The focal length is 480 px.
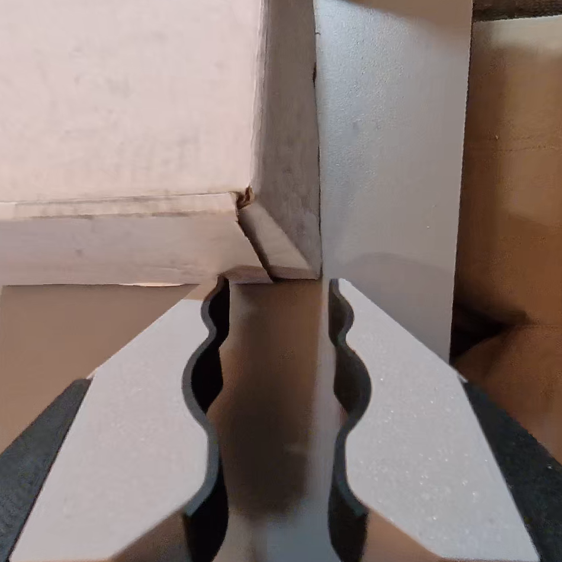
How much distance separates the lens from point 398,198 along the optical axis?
164 mm

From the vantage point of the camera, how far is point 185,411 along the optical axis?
0.085 metres

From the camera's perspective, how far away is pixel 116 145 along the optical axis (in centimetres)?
12.1

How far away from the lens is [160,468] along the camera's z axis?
0.241 feet

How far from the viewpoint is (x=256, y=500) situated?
13.8 centimetres

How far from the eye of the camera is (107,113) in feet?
0.408

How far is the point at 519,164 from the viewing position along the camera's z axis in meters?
0.249

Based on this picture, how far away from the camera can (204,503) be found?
6.8 cm

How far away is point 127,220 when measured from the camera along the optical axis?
0.115 metres
